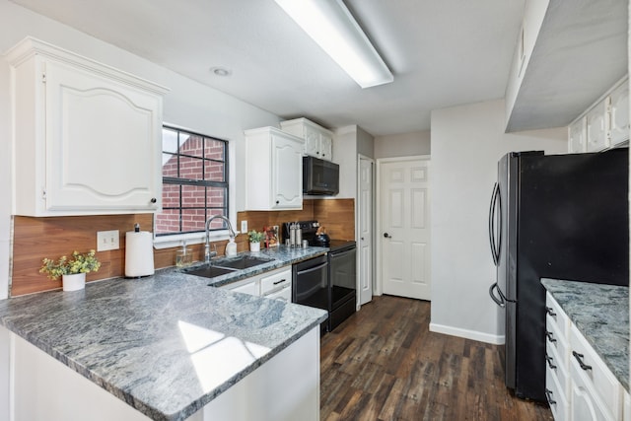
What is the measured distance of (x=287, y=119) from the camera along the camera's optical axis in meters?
3.62

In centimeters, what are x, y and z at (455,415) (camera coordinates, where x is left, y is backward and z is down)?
(-90, -195, 132)

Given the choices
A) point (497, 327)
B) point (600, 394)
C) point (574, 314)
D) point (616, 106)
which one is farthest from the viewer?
point (497, 327)

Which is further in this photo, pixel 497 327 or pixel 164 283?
pixel 497 327

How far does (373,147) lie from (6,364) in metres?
4.26

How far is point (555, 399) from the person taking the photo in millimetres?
1761

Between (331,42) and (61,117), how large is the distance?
146 cm

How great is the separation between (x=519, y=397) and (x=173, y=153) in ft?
10.4

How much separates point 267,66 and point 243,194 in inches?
49.1

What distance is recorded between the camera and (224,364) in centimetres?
91

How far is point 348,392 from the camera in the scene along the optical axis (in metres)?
2.20

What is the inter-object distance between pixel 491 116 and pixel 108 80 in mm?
3149

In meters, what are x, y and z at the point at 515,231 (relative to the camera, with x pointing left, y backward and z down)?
(-1.32, -2.01, 0.14)

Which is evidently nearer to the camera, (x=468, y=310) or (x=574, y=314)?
(x=574, y=314)

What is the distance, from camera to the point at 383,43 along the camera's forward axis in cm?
197

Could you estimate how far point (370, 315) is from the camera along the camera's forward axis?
3795 mm

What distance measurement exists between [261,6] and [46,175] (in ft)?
4.43

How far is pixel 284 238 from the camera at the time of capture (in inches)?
140

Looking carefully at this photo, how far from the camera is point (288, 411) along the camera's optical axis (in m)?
1.13

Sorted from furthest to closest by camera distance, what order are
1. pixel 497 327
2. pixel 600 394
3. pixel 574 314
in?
1. pixel 497 327
2. pixel 574 314
3. pixel 600 394

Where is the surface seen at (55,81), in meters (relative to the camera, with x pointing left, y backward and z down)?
(1.25, -1.46, -0.62)

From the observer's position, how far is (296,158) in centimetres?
330
